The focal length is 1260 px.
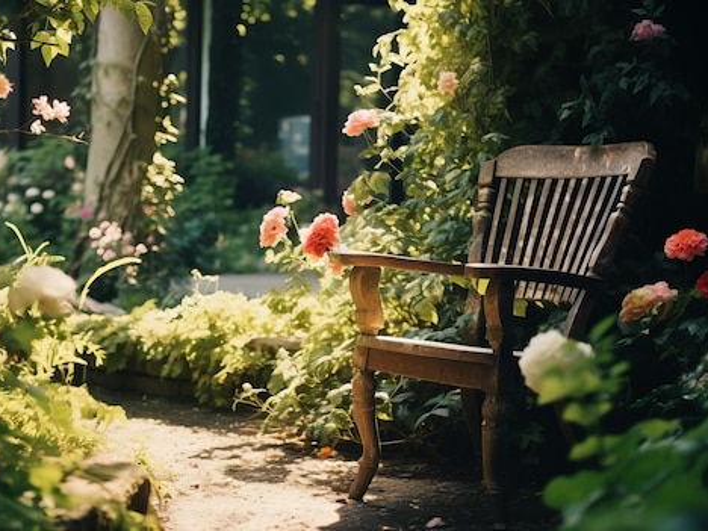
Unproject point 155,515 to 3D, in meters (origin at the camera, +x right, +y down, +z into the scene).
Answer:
(-0.52, 0.65, 3.27)

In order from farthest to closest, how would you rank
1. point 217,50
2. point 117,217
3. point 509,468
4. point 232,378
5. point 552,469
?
point 217,50 → point 117,217 → point 232,378 → point 552,469 → point 509,468

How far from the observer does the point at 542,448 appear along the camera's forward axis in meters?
4.12

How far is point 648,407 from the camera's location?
12.9ft

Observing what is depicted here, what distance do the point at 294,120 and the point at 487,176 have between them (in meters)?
14.5

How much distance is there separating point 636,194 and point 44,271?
184 centimetres

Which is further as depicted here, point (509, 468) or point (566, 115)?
point (566, 115)

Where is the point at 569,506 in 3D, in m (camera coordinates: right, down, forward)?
(0.30, 0.34, 1.79)

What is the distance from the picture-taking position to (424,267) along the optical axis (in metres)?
3.57

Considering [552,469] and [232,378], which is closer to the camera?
[552,469]

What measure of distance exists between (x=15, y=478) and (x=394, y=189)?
547 centimetres

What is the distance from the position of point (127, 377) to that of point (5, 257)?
11.9ft

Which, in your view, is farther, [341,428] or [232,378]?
[232,378]

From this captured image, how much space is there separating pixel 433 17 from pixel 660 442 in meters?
2.70

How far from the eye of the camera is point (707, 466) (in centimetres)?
216

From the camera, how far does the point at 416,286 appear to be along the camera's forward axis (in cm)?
439

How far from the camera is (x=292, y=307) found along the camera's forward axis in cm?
544

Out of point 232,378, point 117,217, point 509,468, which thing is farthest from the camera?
point 117,217

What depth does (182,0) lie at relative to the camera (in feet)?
43.4

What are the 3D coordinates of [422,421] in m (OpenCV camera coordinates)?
(0.23, 0.53, 4.28)

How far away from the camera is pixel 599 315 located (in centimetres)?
423

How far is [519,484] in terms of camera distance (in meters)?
4.03

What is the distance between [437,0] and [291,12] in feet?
36.2
